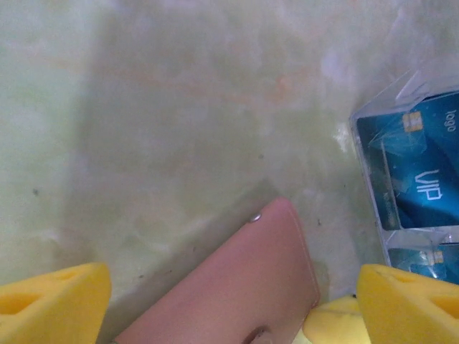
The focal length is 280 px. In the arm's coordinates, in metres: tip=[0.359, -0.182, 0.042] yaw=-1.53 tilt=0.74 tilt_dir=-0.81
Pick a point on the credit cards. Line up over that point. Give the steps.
Credit cards: pixel (424, 179)
Going straight down, the gripper lands at: (194, 239)
Gap right in the picture ≈ 0.139 m
Gap up in the picture ≈ 0.022 m
Picture right, in the arm's axes = (cos(yaw), sin(yaw)) = (cos(-1.53), sin(-1.53)) = (0.041, -0.999)
Picture up, in the arm's axes = (-sin(yaw), cos(yaw)) = (0.999, 0.041)
Move = gap right × picture right + gap up × picture up = 0.139 × (0.041, -0.999) + 0.022 × (0.999, 0.041) = (0.028, -0.138) m
Target = tip + move = (0.359, -0.182) + (0.028, -0.138) = (0.387, -0.320) m
Distance to move = √(0.028² + (-0.138)²) = 0.141 m
Lined up to begin with (within 0.02 m)? 0.141 ≥ 0.02, so no
